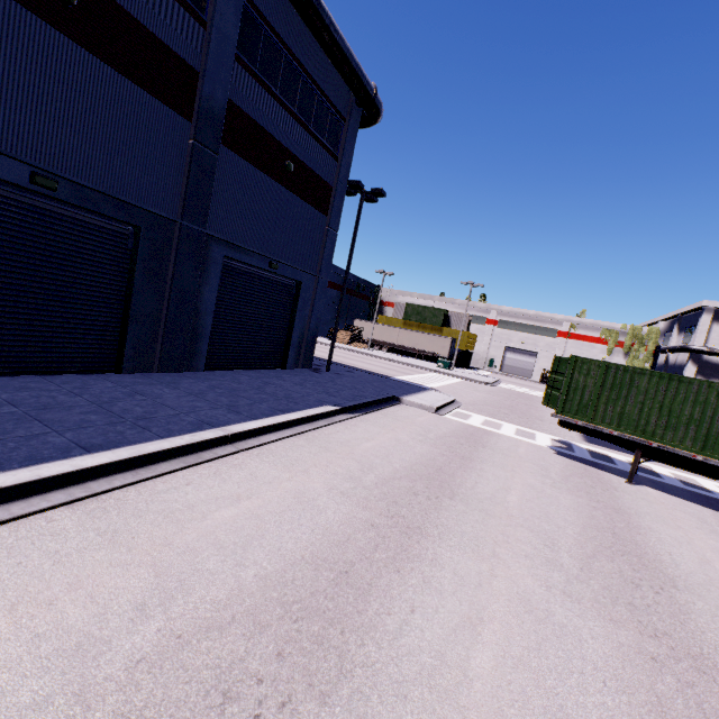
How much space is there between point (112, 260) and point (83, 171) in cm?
230

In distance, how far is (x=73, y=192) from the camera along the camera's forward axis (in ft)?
29.2

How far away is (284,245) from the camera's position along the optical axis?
1602cm

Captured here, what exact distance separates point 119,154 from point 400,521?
11.4 meters

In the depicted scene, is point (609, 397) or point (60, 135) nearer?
point (60, 135)

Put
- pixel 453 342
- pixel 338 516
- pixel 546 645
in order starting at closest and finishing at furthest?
pixel 546 645 < pixel 338 516 < pixel 453 342

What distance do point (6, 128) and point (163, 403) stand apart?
6.69m

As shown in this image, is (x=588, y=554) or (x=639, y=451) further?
(x=639, y=451)

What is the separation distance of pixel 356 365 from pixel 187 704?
25.5 m

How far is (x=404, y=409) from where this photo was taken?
15516 millimetres

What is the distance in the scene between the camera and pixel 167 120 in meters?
10.5

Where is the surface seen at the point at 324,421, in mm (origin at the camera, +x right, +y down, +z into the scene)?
(-1073, 1890, 10898)

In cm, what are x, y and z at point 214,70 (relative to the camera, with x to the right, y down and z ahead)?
(-451, -896, 1114)

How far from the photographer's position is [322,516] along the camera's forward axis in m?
5.84

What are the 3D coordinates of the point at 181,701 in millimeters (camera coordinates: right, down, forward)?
(-1391, 2673, 2809)

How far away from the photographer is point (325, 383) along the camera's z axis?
16.2 m

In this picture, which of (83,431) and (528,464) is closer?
(83,431)

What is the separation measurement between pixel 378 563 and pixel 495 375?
168 ft

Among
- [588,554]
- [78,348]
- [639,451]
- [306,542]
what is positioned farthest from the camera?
[639,451]

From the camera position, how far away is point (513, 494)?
8445 millimetres

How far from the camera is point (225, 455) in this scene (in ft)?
23.8

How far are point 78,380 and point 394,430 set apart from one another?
9.00 m

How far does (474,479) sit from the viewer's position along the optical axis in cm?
894
